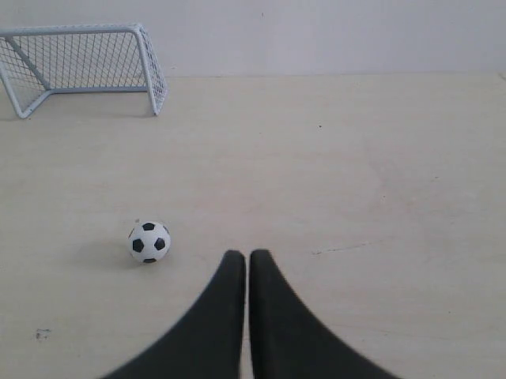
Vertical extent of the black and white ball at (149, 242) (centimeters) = 3.3
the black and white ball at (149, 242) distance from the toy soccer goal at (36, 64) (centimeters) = 45.8
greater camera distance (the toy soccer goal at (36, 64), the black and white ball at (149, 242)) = toy soccer goal
